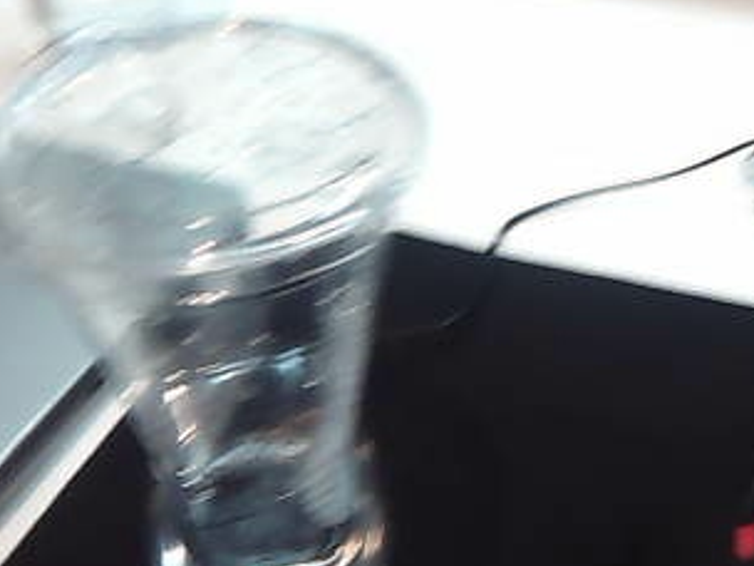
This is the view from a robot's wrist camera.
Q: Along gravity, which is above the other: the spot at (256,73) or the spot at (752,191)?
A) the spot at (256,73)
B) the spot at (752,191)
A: A
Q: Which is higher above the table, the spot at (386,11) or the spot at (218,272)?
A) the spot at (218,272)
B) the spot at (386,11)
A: A
